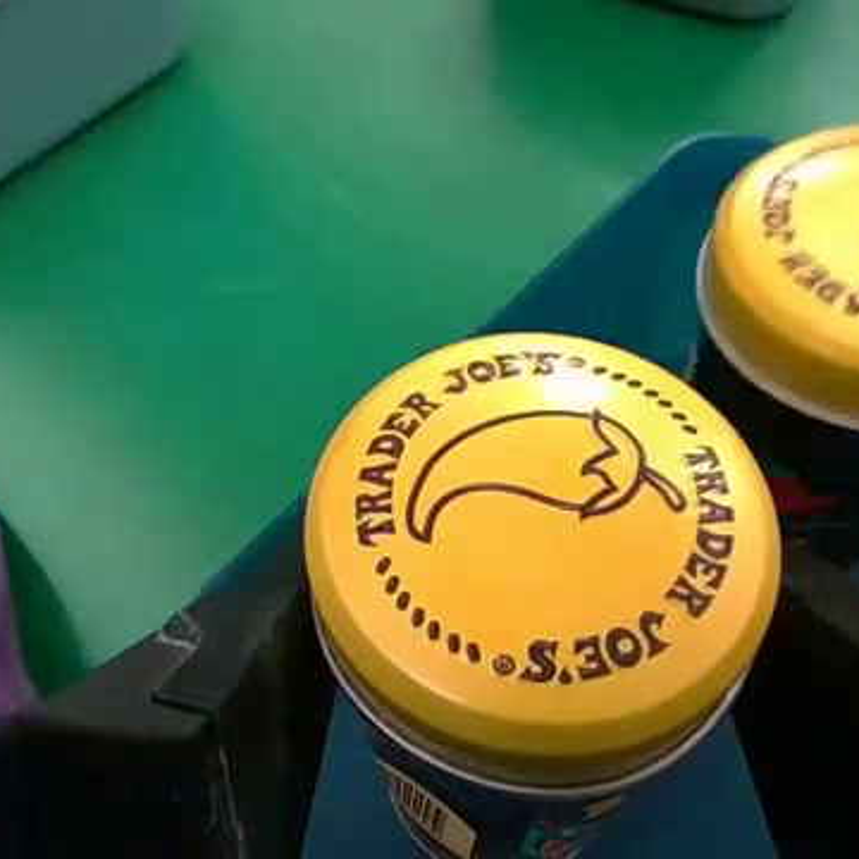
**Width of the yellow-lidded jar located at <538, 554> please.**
4.8 centimeters

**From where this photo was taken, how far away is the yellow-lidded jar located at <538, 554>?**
7.6 centimeters

